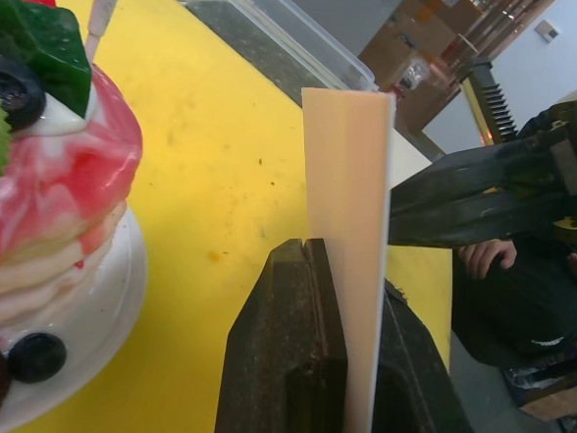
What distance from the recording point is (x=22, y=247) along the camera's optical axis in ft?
0.281

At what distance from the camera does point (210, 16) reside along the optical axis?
0.383 meters

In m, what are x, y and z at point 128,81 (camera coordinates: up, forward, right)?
(0.086, 0.243, -0.102)

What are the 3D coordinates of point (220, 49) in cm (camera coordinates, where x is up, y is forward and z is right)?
(15.8, 36.6, -6.5)

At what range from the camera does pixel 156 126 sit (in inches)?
9.09

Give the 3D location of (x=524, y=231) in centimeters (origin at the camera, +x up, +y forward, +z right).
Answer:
(-0.5, 13.6, 8.3)

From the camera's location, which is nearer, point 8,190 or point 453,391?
point 453,391

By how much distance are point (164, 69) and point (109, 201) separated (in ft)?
0.669

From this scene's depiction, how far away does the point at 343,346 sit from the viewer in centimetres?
6.0

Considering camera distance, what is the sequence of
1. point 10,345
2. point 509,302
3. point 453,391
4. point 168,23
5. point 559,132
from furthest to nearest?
point 509,302
point 168,23
point 559,132
point 10,345
point 453,391

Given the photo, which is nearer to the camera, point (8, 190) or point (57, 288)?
point (8, 190)

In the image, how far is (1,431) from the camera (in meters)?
0.097

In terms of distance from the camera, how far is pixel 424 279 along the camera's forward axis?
0.305m

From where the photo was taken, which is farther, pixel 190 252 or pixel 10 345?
pixel 190 252

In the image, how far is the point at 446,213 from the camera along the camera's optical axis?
0.126m

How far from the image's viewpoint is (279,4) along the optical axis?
0.471 meters

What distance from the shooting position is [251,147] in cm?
27.9

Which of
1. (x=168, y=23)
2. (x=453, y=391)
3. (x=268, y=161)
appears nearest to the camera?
(x=453, y=391)

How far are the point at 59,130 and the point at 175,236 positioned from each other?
9.9 cm

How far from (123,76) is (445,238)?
21.7 centimetres

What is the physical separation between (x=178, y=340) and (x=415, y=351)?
0.377 ft

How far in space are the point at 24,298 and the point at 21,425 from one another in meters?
0.039

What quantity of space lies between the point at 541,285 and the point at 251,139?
2.845ft
